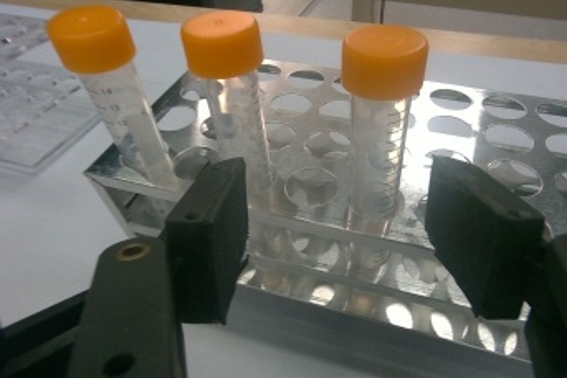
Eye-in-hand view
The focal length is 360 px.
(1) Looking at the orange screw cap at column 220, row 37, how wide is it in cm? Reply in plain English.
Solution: For the orange screw cap at column 220, row 37, the width is 1.9 centimetres.
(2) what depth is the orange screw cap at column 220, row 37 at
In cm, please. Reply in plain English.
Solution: From the viewpoint of this photo, the orange screw cap at column 220, row 37 is 9.0 centimetres away.
